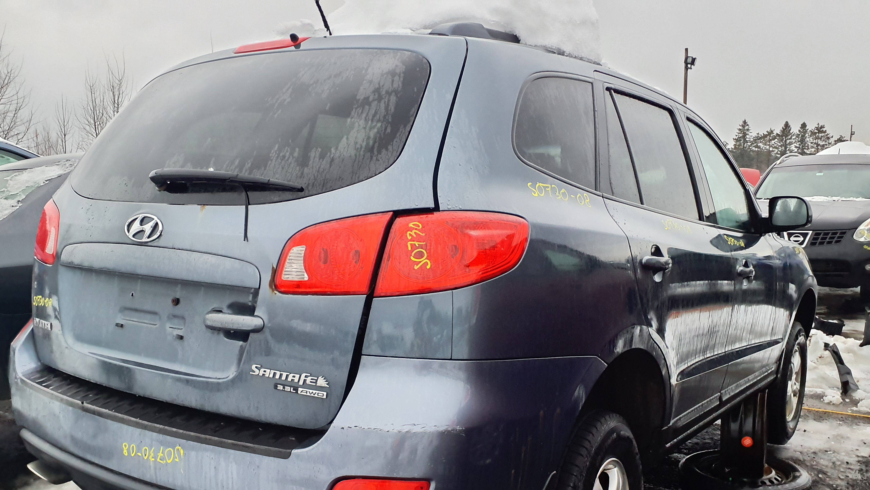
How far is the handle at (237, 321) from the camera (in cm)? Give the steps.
Edges: (204, 319), (264, 324)
Actual size ≈ 14.2 cm
Size in the image = sqrt((264 - 204)^2 + (324 - 319)^2) = 60 px
Focal length ≈ 730 px
Distance from the camera = focal length * actual size / size in the image = 730 * 14.2 / 60 = 172.8 cm
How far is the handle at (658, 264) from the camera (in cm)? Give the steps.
Edges: (641, 263), (671, 265)
Actual size ≈ 8.6 cm
Size in the image = sqrt((671 - 641)^2 + (265 - 263)^2) = 30 px
Distance from the camera = focal length * actual size / size in the image = 730 * 8.6 / 30 = 209.3 cm
